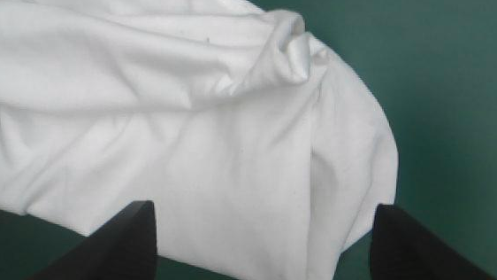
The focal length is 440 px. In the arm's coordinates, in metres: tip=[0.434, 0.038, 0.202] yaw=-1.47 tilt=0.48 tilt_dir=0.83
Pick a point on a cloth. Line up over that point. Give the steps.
Cloth: pixel (147, 86)
Going straight down, the gripper lands at: (325, 182)
Offset right in the picture ≈ -0.094 m
Offset up in the picture ≈ 0.047 m
Picture right, in the arm's axes = (cos(yaw), sin(yaw)) = (cos(-1.47), sin(-1.47)) = (0.101, -0.995)
Picture up, in the arm's axes = (-sin(yaw), cos(yaw)) = (0.995, 0.101)
Move = offset right × picture right + offset up × picture up = -0.094 × (0.101, -0.995) + 0.047 × (0.995, 0.101) = (0.037, 0.098) m
Goal = tip + move = (0.434, 0.038) + (0.037, 0.098) = (0.471, 0.136) m
Length of the move = √(0.037² + 0.098²) = 0.105 m
Already lined up (within 0.02 m)? 0.105 ≥ 0.02, so no
